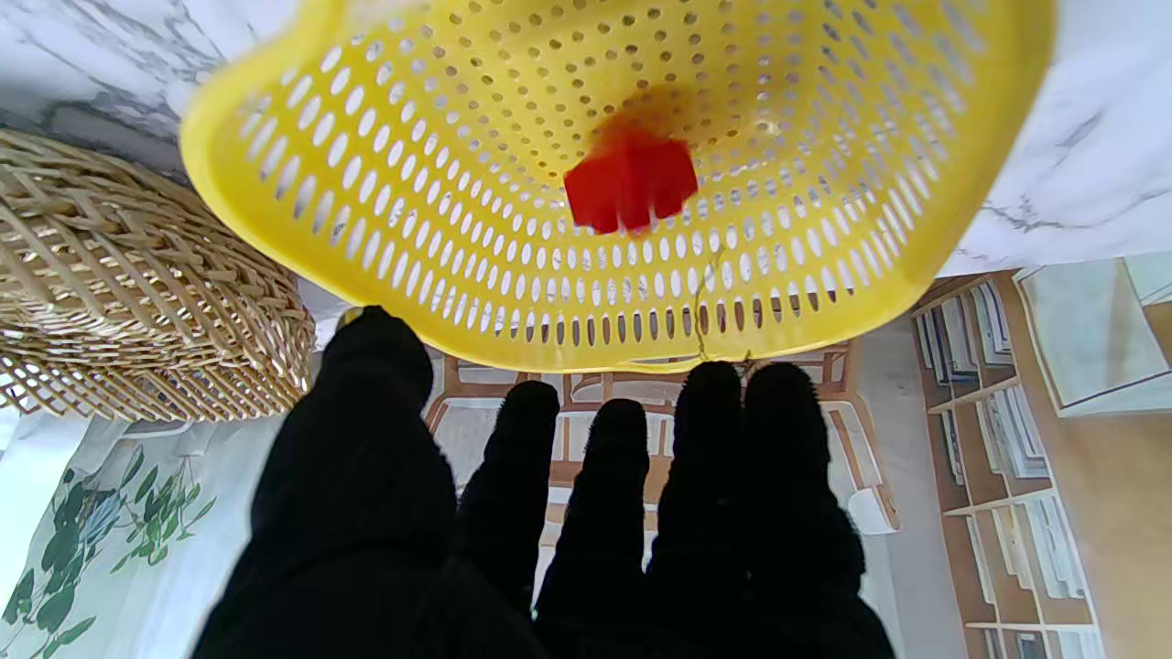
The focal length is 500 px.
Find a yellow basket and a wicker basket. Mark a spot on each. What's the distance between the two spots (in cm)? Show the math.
Yellow basket: at (385, 140), depth ≈ 15.0 cm
Wicker basket: at (157, 323), depth ≈ 18.8 cm
Gap in the image plane ≈ 11.4 cm
Depth gap = 18.8 − 15.0 = 3.8 cm
Straight-line distance = √(gap in the image plane² + depth gap²) = √(11.4² + 3.8²) = 12.0 cm
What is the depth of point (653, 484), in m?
0.581
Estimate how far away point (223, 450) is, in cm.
75.3
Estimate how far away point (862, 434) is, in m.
0.585
